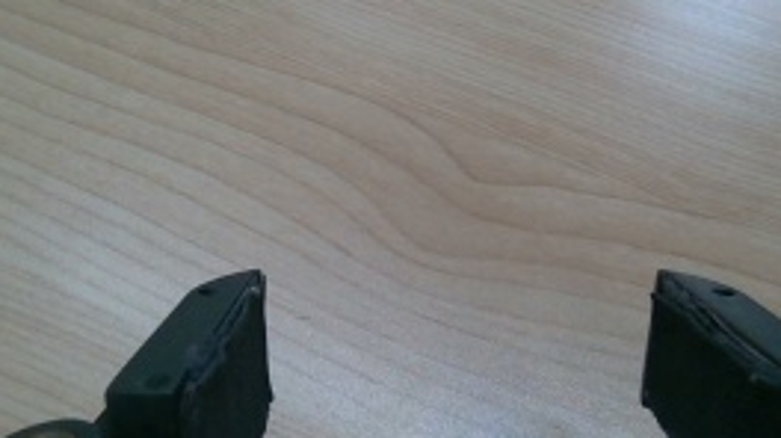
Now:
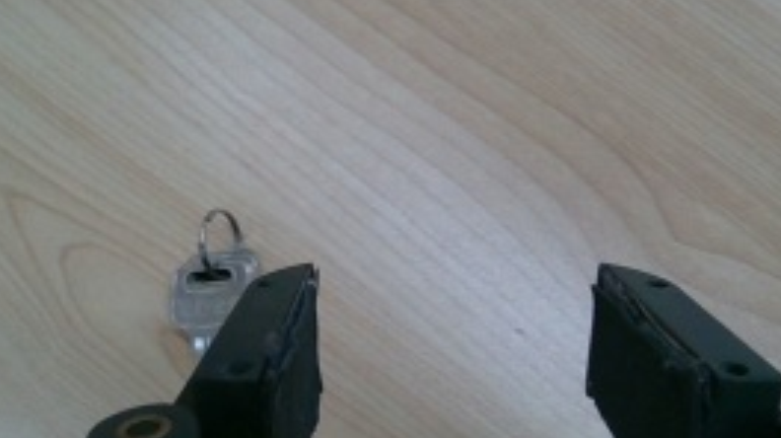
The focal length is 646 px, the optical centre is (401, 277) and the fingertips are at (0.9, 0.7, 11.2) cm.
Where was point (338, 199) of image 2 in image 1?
[60, 218]
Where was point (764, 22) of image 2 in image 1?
out of view
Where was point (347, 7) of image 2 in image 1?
[69, 32]
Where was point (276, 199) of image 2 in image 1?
out of view
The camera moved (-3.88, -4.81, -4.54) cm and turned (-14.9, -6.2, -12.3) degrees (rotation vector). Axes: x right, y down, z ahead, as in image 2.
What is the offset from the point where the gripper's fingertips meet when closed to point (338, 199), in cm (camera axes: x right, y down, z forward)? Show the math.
Same point in image 1: (60, 218)
Lens distortion: small
With the camera's turn undone = (60, 218) rotated by (14.9, 6.2, 12.3) degrees = (162, -19)
Shift in y = -19 − 199 = -218 px
Pixels from centre = -19 − 277 = -296 px
Depth = (focal length × move down − pixels from centre × move ahead) / shift = (646 × (-4.81) − (-296) × (-4.54)) / (-218) = (-3107.26 − 1343.84) / (-218) = -4451.1 / (-218) = 20.4 cm
Right of the camera = (x − centre x) × depth / focal length = (338 − 401) × 20.4 / 646 = -2.0 cm
Down from the camera = (y − centre y) × depth / focal length = (199 − 277) × 20.4 / 646 = -2.5 cm
From the fingertips = (right, down, depth) − fingertips = (-2.0, -2.5, 20.4) − (0.9, 0.7, 11.2) = (-2.9, -3.2, 9.2) cm
Between the fingers? no
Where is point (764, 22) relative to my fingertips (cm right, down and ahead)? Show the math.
Same point in image 1: out of view, so can't triangulate
Depth by eye ≈ 21.5 cm
Right of the camera ≈ 12.2 cm
Down from the camera ≈ -8.6 cm
From the fingertips = (right, down, depth) − fingertips = (12.2, -8.6, 21.5) − (0.9, 0.7, 11.2) = (11.3, -9.3, 10.3) cm
Between the fingers? no
